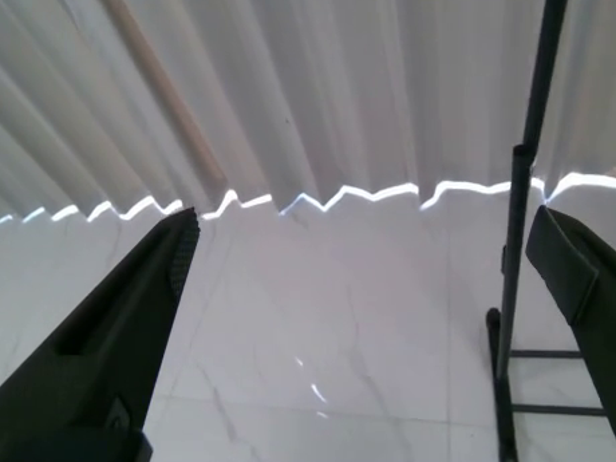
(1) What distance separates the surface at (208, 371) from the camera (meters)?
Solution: Approximately 1.292 m.
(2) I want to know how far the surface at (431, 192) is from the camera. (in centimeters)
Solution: Approximately 150.7 cm.
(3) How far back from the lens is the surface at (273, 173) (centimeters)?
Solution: Approximately 157.1 cm.
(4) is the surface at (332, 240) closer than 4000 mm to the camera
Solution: Yes.
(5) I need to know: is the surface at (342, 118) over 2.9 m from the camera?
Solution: No.
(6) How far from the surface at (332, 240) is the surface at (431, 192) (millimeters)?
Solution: Approximately 389 mm.
